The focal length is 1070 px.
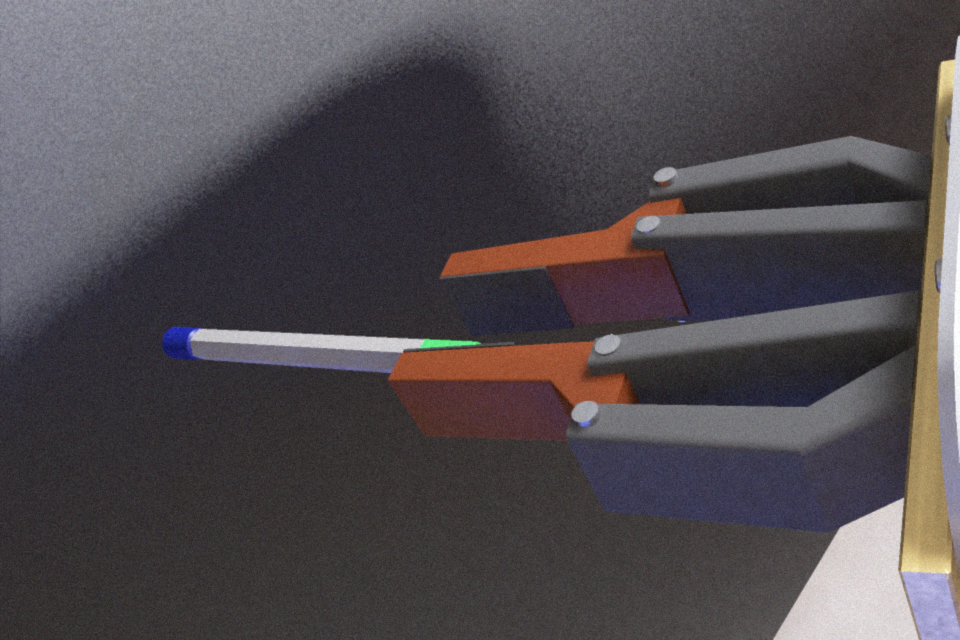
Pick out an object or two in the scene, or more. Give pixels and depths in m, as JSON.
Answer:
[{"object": "pencil", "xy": [293, 348], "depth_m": 0.236}]

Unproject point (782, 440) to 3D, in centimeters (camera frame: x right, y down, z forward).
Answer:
(4.3, 1.7, 15.3)

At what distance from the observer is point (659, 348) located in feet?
0.576

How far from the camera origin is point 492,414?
19.9 centimetres

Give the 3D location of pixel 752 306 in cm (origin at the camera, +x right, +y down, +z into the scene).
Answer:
(5.1, -0.3, 20.0)

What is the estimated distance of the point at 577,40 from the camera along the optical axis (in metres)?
0.360

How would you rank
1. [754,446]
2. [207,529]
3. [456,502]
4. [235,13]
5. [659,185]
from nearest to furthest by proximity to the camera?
[754,446] < [659,185] < [235,13] < [207,529] < [456,502]

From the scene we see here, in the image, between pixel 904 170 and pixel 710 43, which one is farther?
pixel 710 43

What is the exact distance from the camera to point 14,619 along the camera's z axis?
0.340 m

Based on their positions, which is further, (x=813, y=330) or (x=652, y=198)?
(x=652, y=198)

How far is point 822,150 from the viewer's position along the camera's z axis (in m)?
0.198

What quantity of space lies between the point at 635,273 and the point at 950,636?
8.9 centimetres

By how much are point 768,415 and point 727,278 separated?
4.6cm

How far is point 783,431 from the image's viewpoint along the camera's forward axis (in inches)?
6.05

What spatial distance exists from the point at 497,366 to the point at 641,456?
0.038 m

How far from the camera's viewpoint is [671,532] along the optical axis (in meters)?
0.773

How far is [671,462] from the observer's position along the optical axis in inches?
6.47

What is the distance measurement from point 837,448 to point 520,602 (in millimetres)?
518
